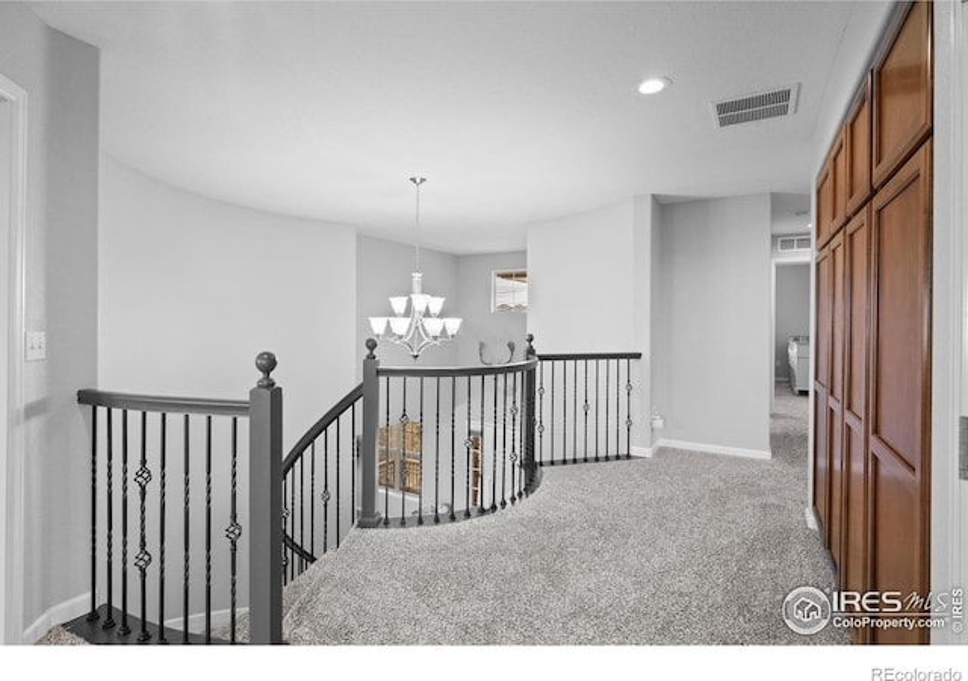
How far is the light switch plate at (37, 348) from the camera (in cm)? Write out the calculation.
Edges: (35, 330), (35, 361)
Actual span ≈ 12.0 cm
Apparent span = 361 − 330 = 31 px
Focal length ≈ 490 px
Distance = focal length × actual span / apparent span = 490 × 12.0 / 31 = 189.7 cm
